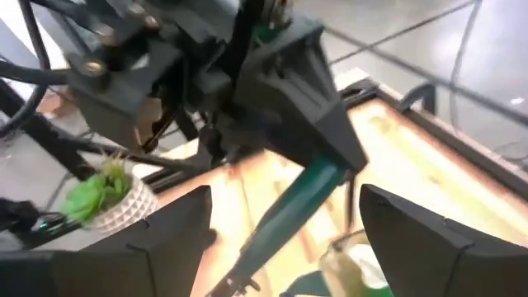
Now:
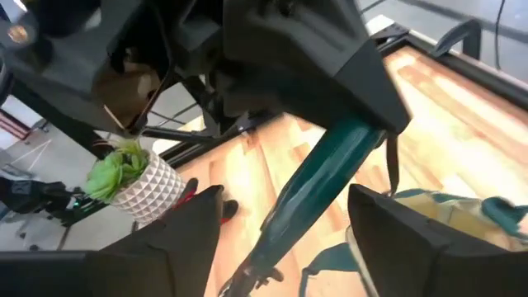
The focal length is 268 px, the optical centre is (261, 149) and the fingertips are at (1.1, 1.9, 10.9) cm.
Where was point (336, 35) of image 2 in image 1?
[316, 96]
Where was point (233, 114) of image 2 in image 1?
[227, 148]
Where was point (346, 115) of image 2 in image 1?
[319, 156]
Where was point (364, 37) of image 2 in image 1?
[335, 101]
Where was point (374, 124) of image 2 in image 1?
[341, 165]
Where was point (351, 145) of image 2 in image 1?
[322, 180]
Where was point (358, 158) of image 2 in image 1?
[327, 190]
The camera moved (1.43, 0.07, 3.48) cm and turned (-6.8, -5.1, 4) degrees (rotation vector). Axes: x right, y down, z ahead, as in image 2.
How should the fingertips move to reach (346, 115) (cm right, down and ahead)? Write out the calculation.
In image 1: (319, 156)
Lens distortion: small
Corrected for the turn = (319, 156) rotated by (6.8, 5.1, -4) degrees = (344, 119)
Disparity in y = 119 − 115 = 4 px, too small to triangulate
Depth by eye ≈ 11.3 cm
Right of the camera = (x − centre x) × depth ÷ focal length = (346 − 261) × 11.3 ÷ 268 = 3.6 cm
Down from the camera = (y − centre y) × depth ÷ focal length = (115 − 149) × 11.3 ÷ 268 = -1.4 cm
Offset = (right, down, depth) − fingertips = (3.6, -1.4, 11.3) − (1.1, 1.9, 10.9) = (2.5, -3.3, 0.4) cm
Would the fingertips close on that exact spot? no
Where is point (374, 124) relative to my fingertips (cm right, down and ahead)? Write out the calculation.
In image 1: (341, 165)
Lens distortion: small
Corrected for the turn = (341, 165) rotated by (6.8, 5.1, -4) degrees = (368, 126)
Disparity in x = 368 − 374 = -6 px, too small to triangulate
Depth by eye ≈ 10.8 cm
Right of the camera = (x − centre x) × depth ÷ focal length = (374 − 261) × 10.8 ÷ 268 = 4.6 cm
Down from the camera = (y − centre y) × depth ÷ focal length = (124 − 149) × 10.8 ÷ 268 = -1.0 cm
Offset = (right, down, depth) − fingertips = (4.6, -1.0, 10.8) − (1.1, 1.9, 10.9) = (3.5, -2.9, -0.1) cm
Would the fingertips close on that exact spot? no
